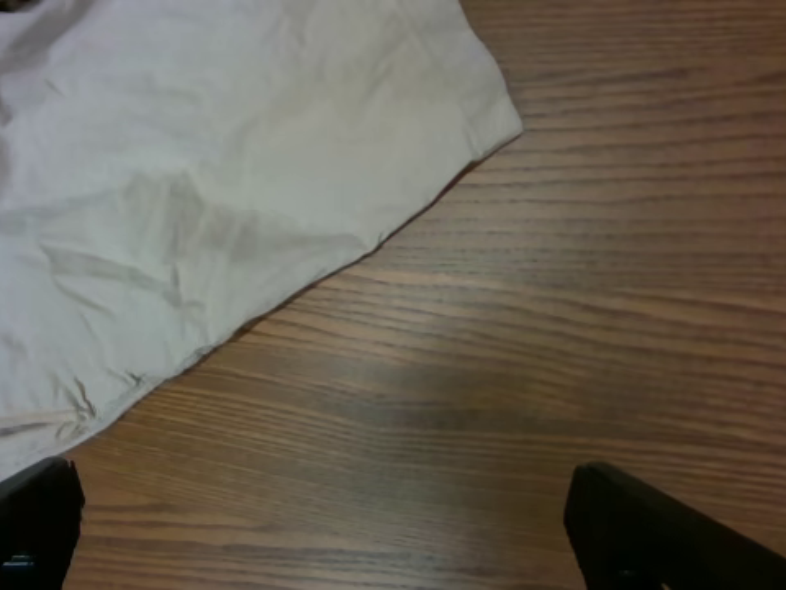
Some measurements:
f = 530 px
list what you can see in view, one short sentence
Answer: A pale, wrinkled piece of fabric on a brown wood-grain surface, with two black gripper fingers at the bottom corners.
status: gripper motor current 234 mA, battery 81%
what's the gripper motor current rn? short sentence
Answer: The gripper motor current is 234 mA.
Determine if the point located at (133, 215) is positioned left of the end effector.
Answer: yes
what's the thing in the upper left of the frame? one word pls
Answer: Fabric
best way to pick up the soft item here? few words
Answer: Pinch an edge and lift gently
